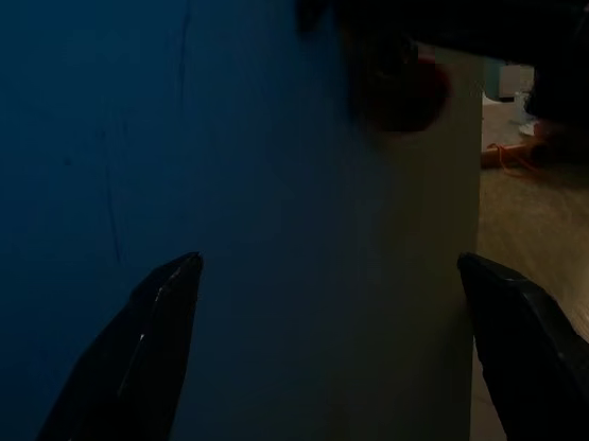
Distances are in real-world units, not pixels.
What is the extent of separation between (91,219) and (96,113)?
0.031 m

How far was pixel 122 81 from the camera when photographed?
13.2 centimetres

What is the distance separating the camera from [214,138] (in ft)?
0.530

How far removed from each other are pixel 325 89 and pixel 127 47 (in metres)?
0.098

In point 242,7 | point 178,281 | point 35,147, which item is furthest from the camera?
point 242,7

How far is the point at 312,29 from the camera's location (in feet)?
0.631

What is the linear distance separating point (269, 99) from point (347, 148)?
5.9 centimetres

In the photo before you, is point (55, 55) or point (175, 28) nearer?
point (55, 55)

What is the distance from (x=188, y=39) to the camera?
0.483 feet

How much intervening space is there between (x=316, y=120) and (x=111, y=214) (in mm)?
106

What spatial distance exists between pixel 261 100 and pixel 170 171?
52mm

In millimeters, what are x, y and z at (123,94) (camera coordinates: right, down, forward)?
(-52, -38, 133)

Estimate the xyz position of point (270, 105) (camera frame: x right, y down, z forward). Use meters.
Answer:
(-0.010, -0.048, 0.181)

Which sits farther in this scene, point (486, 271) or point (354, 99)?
point (354, 99)

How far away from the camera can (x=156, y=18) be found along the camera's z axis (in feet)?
0.450

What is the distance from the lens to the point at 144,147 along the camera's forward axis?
14.0 cm

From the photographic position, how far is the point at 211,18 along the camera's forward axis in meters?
0.153

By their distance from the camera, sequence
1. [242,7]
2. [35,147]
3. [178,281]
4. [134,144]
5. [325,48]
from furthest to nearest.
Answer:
[325,48], [242,7], [134,144], [35,147], [178,281]

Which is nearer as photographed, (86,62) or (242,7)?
(86,62)

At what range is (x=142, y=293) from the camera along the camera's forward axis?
8.7 centimetres

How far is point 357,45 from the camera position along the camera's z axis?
213 mm

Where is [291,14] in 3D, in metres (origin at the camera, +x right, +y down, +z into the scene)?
(-0.001, -0.087, 0.182)
